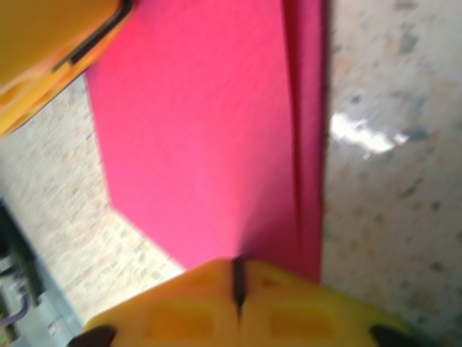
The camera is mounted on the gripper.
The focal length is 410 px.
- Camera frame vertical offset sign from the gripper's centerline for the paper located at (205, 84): up
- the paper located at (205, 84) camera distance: 80 mm
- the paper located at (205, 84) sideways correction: 8 mm left
